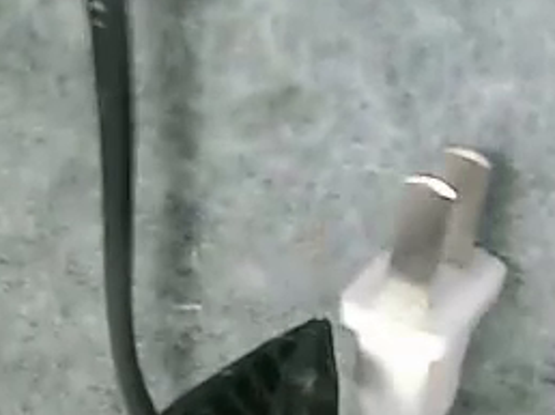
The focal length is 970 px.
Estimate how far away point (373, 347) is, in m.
0.120
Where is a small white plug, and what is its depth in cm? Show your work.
Location: (416, 306)
Endpoints: (342, 303), (464, 356)
Size in pixels = √((464 - 342)² + (356 - 303)²) = 133 px
Physical size ≈ 1.8 cm
Distance = focal length · physical size / size in pixels = 970 · 1.8 / 133 = 13.1 cm
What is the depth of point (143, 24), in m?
0.122
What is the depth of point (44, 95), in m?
0.129
